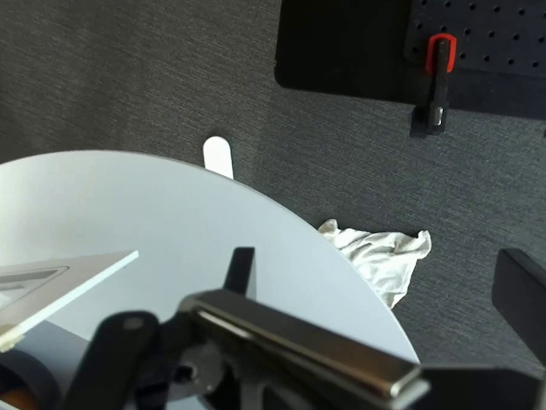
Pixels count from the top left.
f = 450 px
Identify the one closer to the camera: point (244,10) or point (131,276). point (131,276)
Give the pixel coordinates of the white cloth. Answer 'NOT_FOUND' if you can't see it. (385,257)
Find the floor. Give the pixel, then the depth in meters. Answer 'NOT_FOUND' if you can't see it. (143,71), 1.34m
